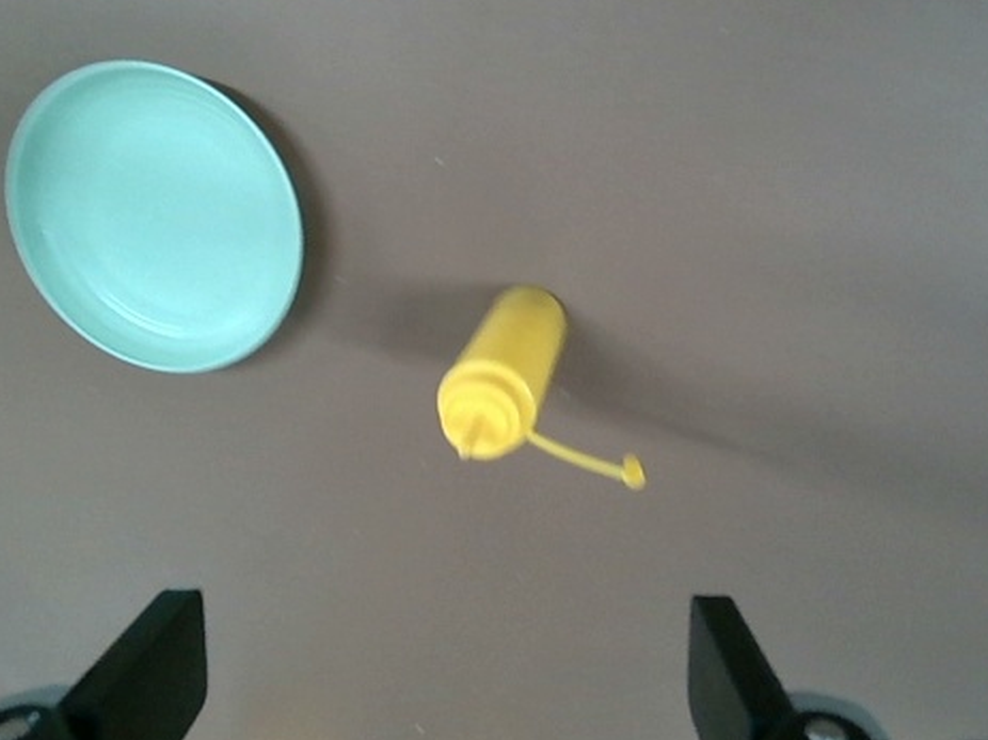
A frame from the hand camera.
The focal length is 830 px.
Operator: In the picture, would the mint-green plate @ (150, 197) be moved right or left to get to the yellow squeeze bottle?
Robot: Right
Operator: If the fingers spread to 10cm, is the mint-green plate @ (150, 197) too wide for them? Reply YES or NO.
Robot: YES
Operator: Judging by the image, which way, down or up, should the yellow squeeze bottle go to reach the mint-green plate @ (150, 197)?
Robot: Up
